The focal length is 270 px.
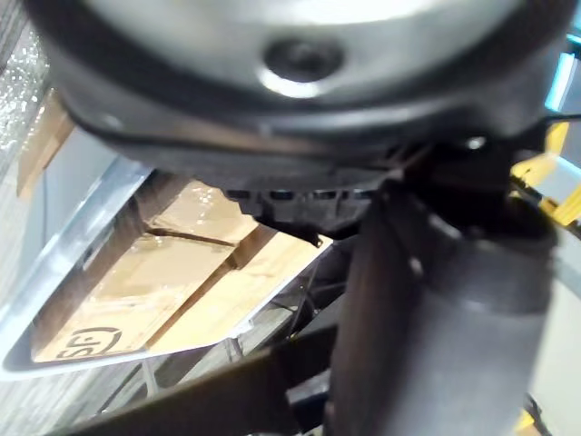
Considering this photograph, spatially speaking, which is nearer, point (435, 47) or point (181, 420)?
point (435, 47)

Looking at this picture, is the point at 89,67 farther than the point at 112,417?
No

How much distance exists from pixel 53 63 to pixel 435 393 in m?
0.087

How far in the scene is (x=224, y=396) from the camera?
0.284 ft

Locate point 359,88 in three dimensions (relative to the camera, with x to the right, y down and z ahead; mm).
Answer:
(10, -24, 46)

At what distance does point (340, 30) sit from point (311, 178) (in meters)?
0.033

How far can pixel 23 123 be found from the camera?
61.6 centimetres

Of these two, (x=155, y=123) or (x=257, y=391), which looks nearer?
(x=155, y=123)

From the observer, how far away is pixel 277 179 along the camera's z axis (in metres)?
0.072

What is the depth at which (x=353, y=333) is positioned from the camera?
6.1cm

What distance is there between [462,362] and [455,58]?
50 millimetres

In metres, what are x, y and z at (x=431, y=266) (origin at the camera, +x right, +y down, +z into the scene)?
(0.021, 0.005, 0.045)

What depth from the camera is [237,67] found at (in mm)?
45

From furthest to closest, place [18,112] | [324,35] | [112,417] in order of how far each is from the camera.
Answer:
[18,112] > [112,417] > [324,35]

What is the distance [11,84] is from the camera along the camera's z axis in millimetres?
552

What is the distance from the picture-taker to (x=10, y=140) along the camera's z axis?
0.629 metres

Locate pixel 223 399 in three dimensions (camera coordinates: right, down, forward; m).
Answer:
(-0.025, 0.053, 0.086)

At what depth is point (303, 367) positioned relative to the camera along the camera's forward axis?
96mm

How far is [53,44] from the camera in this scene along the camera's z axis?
0.043 meters

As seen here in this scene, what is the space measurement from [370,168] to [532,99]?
0.100 feet

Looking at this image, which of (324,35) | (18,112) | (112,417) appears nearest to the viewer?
(324,35)

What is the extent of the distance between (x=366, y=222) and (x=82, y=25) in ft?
0.200

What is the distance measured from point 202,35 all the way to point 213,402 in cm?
9.4
